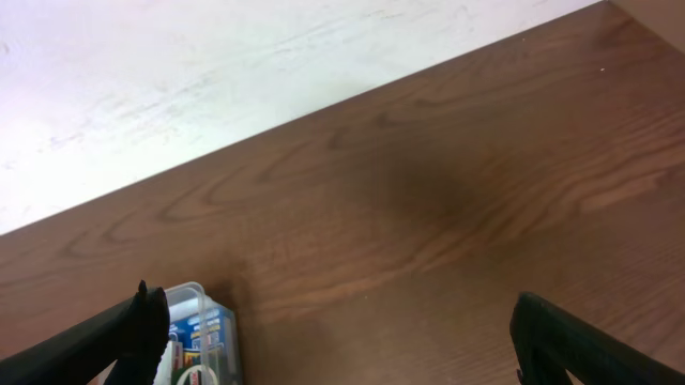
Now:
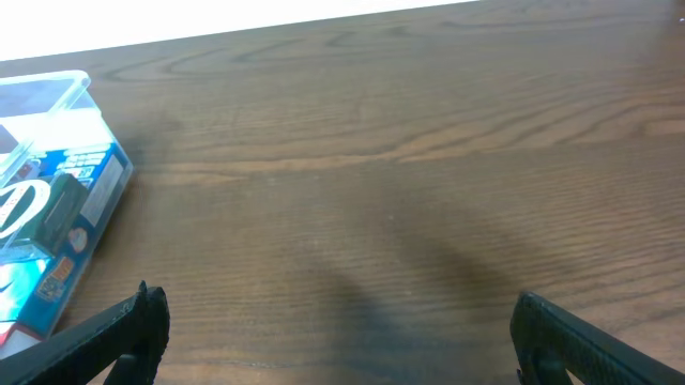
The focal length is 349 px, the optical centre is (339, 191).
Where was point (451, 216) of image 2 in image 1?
[463, 314]
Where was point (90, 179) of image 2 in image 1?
[221, 343]
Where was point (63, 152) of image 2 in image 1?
[187, 320]
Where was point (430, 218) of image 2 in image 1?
[450, 319]
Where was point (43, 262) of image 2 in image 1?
out of view
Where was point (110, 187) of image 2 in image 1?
[231, 340]
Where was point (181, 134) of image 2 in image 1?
[252, 273]
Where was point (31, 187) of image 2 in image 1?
[199, 371]
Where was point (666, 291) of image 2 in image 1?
hidden
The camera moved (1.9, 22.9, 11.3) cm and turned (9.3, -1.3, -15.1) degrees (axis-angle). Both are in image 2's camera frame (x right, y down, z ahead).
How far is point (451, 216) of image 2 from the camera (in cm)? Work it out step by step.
Same point in image 1: (463, 314)
Lens distortion: small
With the camera's turn undone = (463, 314) rotated by (-9.3, 1.3, 15.1) degrees = (435, 416)
Disparity in y = 416 - 216 = 200 px
Pixels from centre = 416 - 191 = 225 px
Depth = (focal length * move down - pixels from centre * move ahead) / disparity = (349 * 22.9 - 225 * 11.3) / 200 = (7992.1 - 2542.5) / 200 = 5449.6 / 200 = 27.2 cm
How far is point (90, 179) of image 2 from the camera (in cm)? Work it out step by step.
Same point in image 1: (221, 343)
Lens distortion: small
With the camera's turn undone = (221, 343) rotated by (-9.3, 1.3, 15.1) degrees = (175, 374)
Disparity in y = 374 - 179 = 195 px
Pixels from centre = 374 - 191 = 183 px
Depth = (focal length * move down - pixels from centre * move ahead) / disparity = (349 * 22.9 - 183 * 11.3) / 195 = (7992.1 - 2067.9) / 195 = 5924.2 / 195 = 30.4 cm
